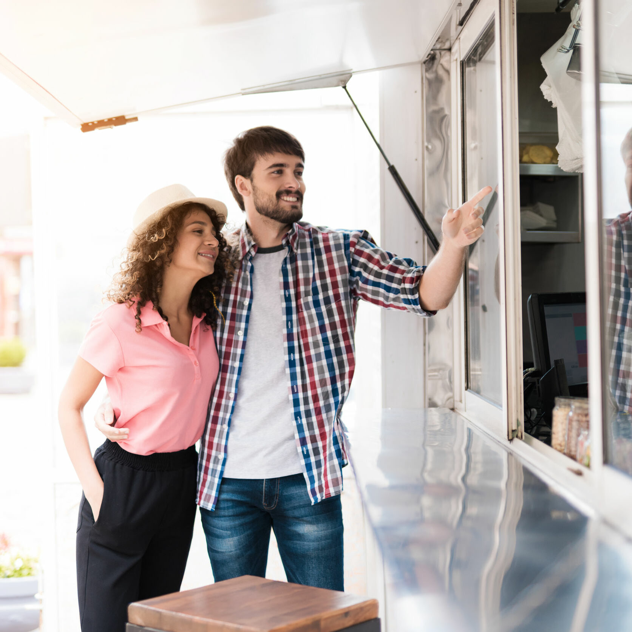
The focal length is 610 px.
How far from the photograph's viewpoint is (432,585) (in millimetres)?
915

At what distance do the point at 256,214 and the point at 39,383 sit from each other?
63.7 inches

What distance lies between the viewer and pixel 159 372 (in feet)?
5.58

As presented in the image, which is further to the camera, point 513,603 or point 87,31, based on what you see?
point 87,31

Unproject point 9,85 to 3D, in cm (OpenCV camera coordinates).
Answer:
(-144, -108, 287)

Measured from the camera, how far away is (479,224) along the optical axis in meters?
1.55

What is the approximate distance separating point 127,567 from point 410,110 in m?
1.94

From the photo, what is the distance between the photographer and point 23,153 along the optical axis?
9.91ft

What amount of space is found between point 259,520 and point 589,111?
1394mm

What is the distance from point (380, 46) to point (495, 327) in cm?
104

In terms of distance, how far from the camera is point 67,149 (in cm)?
292

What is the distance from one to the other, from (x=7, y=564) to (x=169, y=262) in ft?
7.34

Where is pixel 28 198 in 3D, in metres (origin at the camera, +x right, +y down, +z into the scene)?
(-1.43, -0.58, 3.05)

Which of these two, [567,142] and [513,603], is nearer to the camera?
[513,603]

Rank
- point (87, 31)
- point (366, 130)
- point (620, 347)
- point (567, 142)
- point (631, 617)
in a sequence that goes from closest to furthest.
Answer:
point (631, 617), point (620, 347), point (87, 31), point (567, 142), point (366, 130)

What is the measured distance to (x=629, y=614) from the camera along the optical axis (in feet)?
2.56

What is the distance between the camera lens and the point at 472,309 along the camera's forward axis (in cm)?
224

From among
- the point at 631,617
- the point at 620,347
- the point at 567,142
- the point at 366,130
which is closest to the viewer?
the point at 631,617

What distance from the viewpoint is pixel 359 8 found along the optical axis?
5.60 feet

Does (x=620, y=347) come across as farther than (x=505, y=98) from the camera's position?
No

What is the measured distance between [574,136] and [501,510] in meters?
1.12

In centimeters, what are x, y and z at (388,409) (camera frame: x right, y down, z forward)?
(30, 38, 251)

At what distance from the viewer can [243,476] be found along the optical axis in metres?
1.76
